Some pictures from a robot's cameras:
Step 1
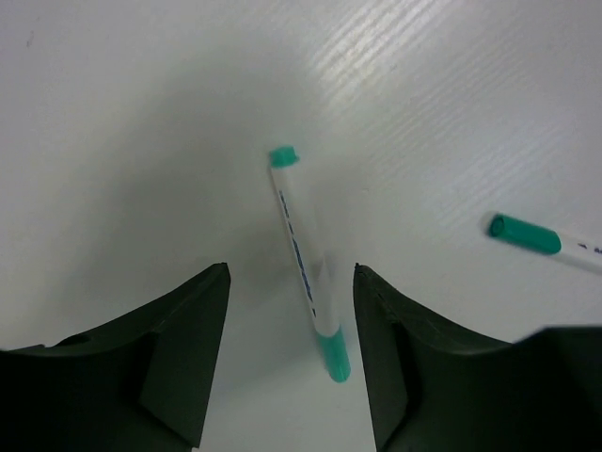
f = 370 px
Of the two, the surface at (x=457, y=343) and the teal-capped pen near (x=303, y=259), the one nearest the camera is the surface at (x=457, y=343).
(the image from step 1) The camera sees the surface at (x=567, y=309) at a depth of 19.2 cm.
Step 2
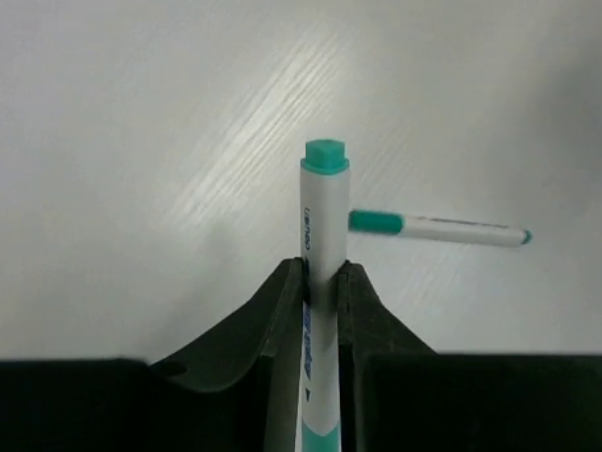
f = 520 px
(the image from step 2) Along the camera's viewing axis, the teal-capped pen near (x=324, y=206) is 13.5 cm out.
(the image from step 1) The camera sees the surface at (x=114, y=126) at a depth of 15.1 cm.
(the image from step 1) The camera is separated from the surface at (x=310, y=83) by 15.0 cm.
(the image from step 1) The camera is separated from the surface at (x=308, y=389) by 20.1 cm.
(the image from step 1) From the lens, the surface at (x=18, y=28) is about 13.8 cm away.
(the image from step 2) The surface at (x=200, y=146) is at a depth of 27.8 cm.
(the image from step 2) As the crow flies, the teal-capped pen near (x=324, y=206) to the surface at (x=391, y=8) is 22.3 cm.
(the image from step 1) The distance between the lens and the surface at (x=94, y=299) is 17.7 cm.
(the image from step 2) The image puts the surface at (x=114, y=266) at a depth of 26.4 cm.
